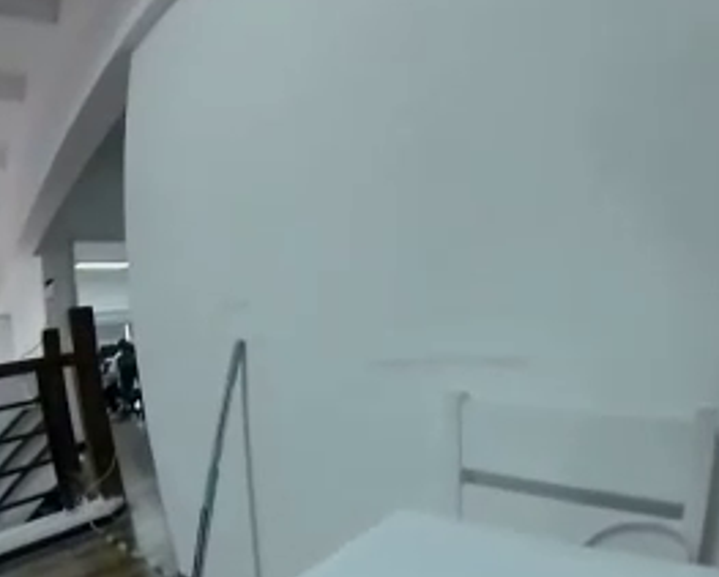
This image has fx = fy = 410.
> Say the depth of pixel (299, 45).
approximately 33.9 in
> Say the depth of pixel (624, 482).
approximately 15.0 in
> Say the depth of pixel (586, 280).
approximately 18.5 in
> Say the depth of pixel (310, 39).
approximately 33.0 in
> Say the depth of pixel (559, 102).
approximately 19.9 in
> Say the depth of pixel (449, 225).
approximately 23.9 in
